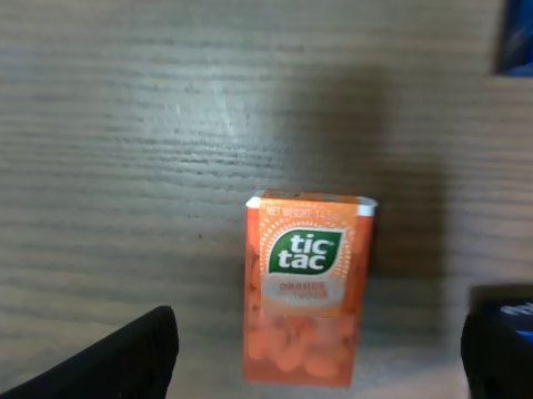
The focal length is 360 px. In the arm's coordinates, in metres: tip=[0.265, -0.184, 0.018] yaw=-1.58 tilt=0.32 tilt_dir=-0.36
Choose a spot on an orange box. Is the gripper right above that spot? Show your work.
Orange box: at (309, 227)
Spot straight below the gripper: (309, 289)
Offset right in the image: about 0.000 m
Offset up in the image: about 0.026 m
Image right, in the arm's axes = (cos(yaw), sin(yaw)) = (cos(-1.58), sin(-1.58)) = (-0.009, -1.000)
Image up, in the arm's axes = (-sin(yaw), cos(yaw)) = (1.000, -0.009)
Move = offset right * image right + offset up * image up = 0.000 * (-0.009, -1.000) + 0.026 * (1.000, -0.009) = (0.026, 0.000) m
Goal = tip + move = (0.265, -0.184) + (0.026, 0.000) = (0.291, -0.184) m
Distance to move = sqrt(0.026^2 + 0.000^2) = 0.026 m
Lined up (within 0.02 m)? 0.026 >= 0.02, so no
